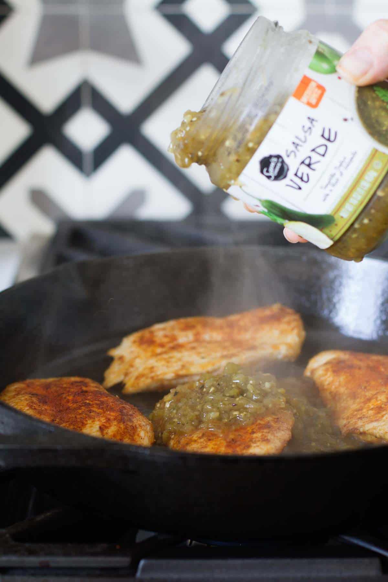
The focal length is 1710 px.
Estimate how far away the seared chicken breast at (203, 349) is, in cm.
109.6
